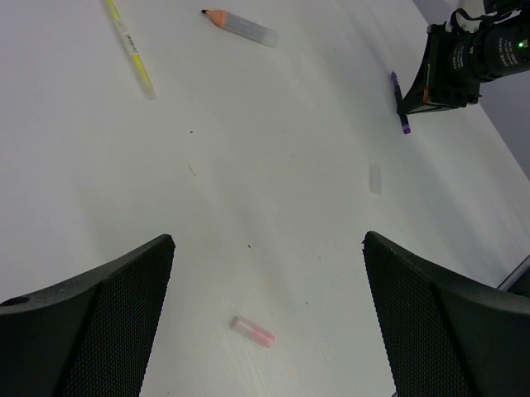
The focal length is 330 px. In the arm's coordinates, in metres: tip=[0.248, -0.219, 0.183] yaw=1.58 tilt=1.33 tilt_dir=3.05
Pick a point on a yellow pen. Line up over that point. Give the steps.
Yellow pen: pixel (118, 24)
Where the gripper would land: (194, 292)
Gap right in the picture ≈ -0.113 m
Gap up in the picture ≈ 0.281 m
Picture right, in the arm's axes = (cos(yaw), sin(yaw)) = (cos(1.58), sin(1.58)) = (-0.009, 1.000)
Picture up, in the arm's axes = (-sin(yaw), cos(yaw)) = (-1.000, -0.009)
Move = gap right × picture right + gap up × picture up = -0.113 × (-0.009, 1.000) + 0.281 × (-1.000, -0.009) = (-0.280, -0.116) m
Target = tip + move = (0.248, -0.219) + (-0.280, -0.116) = (-0.032, -0.335) m
Distance to move = √((-0.280)² + (-0.116)²) = 0.303 m
Lined up before moving (within 0.02 m)? 0.303 ≥ 0.02, so no
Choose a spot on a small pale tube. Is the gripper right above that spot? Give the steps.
Small pale tube: pixel (242, 326)
Where the gripper would land: (194, 292)
Gap right in the picture ≈ 0.047 m
Gap up in the picture ≈ -0.028 m
Picture right, in the arm's axes = (cos(yaw), sin(yaw)) = (cos(1.58), sin(1.58)) = (-0.009, 1.000)
Picture up, in the arm's axes = (-sin(yaw), cos(yaw)) = (-1.000, -0.009)
Move = gap right × picture right + gap up × picture up = 0.047 × (-0.009, 1.000) + (-0.028) × (-1.000, -0.009) = (0.028, 0.047) m
Target = tip + move = (0.248, -0.219) + (0.028, 0.047) = (0.276, -0.172) m
Distance to move = √(0.028² + 0.047²) = 0.055 m
Lined up (within 0.02 m)? 0.055 ≥ 0.02, so no
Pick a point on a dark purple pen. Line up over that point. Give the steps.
Dark purple pen: pixel (403, 119)
Where the gripper would land: (194, 292)
Gap right in the picture ≈ 0.287 m
Gap up in the picture ≈ 0.269 m
Picture right, in the arm's axes = (cos(yaw), sin(yaw)) = (cos(1.58), sin(1.58)) = (-0.009, 1.000)
Picture up, in the arm's axes = (-sin(yaw), cos(yaw)) = (-1.000, -0.009)
Move = gap right × picture right + gap up × picture up = 0.287 × (-0.009, 1.000) + 0.269 × (-1.000, -0.009) = (-0.272, 0.285) m
Target = tip + move = (0.248, -0.219) + (-0.272, 0.285) = (-0.024, 0.066) m
Distance to move = √((-0.272)² + 0.285²) = 0.394 m
Lined up before moving (within 0.02 m)? 0.394 ≥ 0.02, so no
